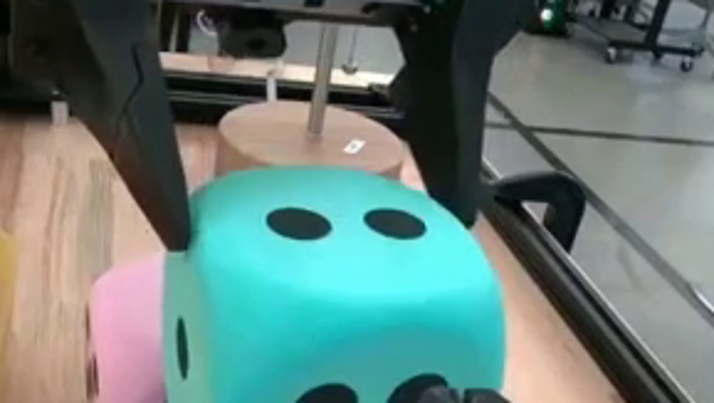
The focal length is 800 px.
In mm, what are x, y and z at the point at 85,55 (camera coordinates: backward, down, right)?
(-211, -36, -69)

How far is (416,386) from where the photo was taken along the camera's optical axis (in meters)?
0.20

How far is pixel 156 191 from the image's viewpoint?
201 millimetres

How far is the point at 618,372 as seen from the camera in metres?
0.44

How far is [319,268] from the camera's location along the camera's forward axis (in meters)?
0.19

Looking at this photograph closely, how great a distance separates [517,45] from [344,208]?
443.3cm

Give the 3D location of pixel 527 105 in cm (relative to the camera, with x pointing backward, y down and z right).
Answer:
(-364.4, -42.6, 76.9)

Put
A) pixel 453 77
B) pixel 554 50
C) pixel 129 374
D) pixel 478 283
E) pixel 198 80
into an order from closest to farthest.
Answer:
1. pixel 478 283
2. pixel 453 77
3. pixel 129 374
4. pixel 198 80
5. pixel 554 50

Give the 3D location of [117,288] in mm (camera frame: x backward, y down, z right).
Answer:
(-314, 34, -93)

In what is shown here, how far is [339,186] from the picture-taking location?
0.23 metres

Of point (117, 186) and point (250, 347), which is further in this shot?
point (117, 186)

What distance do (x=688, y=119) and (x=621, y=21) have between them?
1.25 m

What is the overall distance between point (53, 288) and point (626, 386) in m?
0.32

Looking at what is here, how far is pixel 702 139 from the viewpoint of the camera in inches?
142.50

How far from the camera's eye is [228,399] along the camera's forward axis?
7.37 inches

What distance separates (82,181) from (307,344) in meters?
0.41

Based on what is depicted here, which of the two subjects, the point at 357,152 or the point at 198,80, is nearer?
the point at 357,152

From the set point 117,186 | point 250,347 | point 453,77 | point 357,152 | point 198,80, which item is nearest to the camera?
point 250,347

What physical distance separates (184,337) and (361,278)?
51 mm

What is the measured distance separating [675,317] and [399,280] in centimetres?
219.5

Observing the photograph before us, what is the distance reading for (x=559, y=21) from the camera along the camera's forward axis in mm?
4799

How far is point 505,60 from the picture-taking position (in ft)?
13.77

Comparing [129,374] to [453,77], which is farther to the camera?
[129,374]
